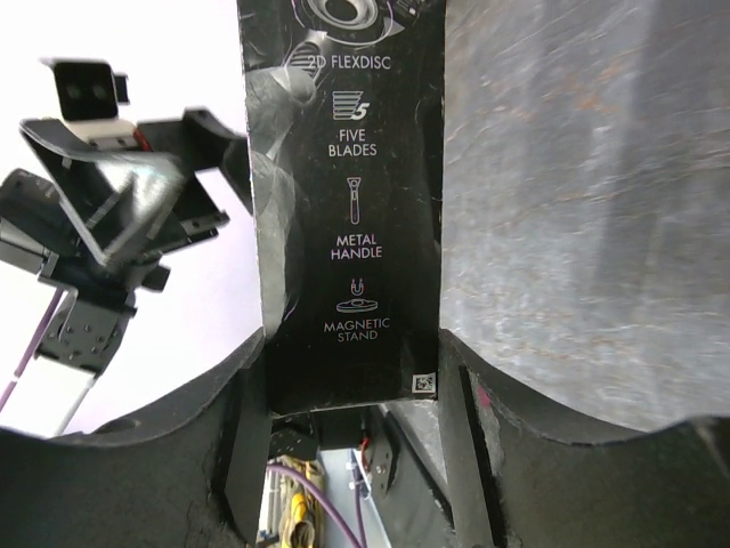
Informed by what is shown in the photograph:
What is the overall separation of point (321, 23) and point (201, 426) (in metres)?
0.094

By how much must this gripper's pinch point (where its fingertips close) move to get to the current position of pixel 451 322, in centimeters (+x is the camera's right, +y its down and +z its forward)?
(7.5, 1.9, 22.3)

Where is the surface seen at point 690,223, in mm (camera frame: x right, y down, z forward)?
(135, -21, 181)

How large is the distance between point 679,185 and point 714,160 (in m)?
0.016

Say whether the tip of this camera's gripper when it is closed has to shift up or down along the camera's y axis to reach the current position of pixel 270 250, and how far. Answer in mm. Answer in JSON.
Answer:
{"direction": "up", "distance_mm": 27}

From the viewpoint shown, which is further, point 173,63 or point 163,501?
point 173,63

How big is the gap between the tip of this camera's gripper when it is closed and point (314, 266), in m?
0.039

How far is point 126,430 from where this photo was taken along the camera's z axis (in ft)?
0.227

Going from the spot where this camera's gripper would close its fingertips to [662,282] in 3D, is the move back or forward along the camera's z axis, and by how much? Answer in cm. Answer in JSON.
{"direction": "forward", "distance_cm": 4.3}

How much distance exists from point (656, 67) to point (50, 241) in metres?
0.404

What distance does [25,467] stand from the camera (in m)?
0.040

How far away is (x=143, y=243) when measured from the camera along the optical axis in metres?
0.267

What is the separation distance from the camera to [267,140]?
0.366 feet

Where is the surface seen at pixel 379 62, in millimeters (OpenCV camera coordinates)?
(4, -54, 112)

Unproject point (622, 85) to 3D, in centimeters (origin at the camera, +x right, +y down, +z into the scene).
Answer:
(12.7, -9.3, 21.5)

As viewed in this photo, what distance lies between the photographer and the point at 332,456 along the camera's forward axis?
0.734 meters

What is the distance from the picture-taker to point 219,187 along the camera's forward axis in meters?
0.721

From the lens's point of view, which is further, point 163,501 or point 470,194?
point 470,194

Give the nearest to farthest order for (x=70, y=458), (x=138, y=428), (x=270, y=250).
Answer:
(x=70, y=458), (x=138, y=428), (x=270, y=250)

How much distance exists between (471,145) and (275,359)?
0.913ft

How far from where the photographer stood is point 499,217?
1.022ft

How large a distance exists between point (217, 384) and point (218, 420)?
0.044 ft

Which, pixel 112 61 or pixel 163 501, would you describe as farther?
pixel 112 61

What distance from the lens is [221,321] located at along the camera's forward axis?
0.796 m

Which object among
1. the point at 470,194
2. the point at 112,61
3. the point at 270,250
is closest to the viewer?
the point at 270,250

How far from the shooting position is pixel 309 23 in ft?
0.352

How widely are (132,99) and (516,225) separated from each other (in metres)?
0.616
